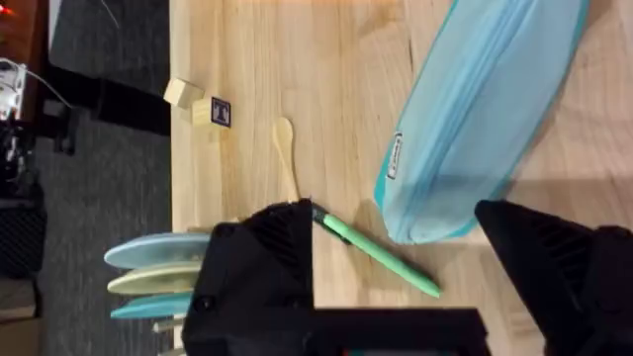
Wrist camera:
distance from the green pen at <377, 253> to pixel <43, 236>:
292.8 cm.
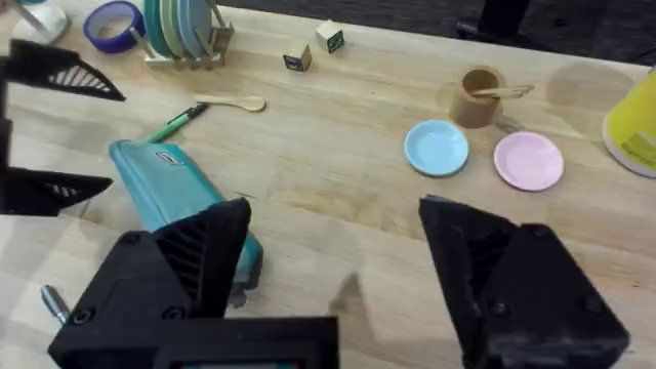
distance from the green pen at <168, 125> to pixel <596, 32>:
177.5 cm.
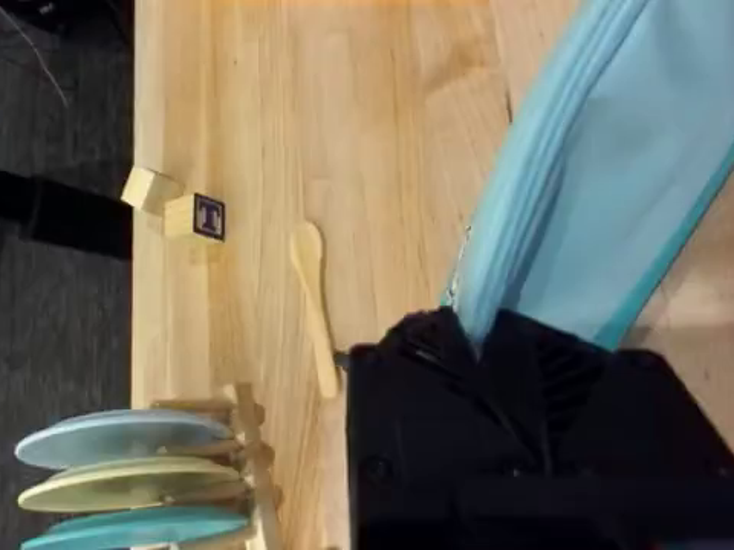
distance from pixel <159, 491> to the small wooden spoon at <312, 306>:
13.2 cm.
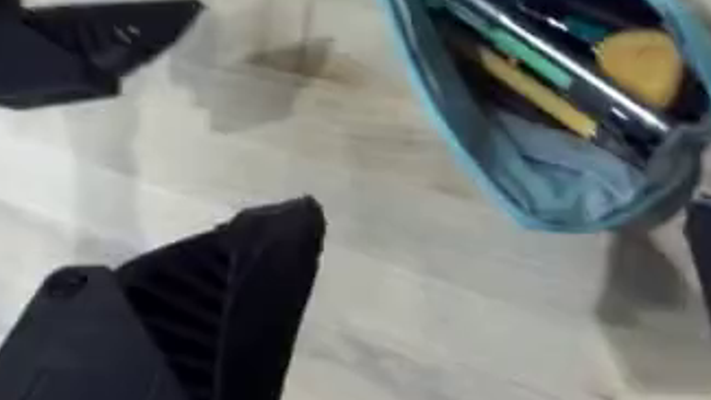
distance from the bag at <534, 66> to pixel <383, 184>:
12.2 cm.
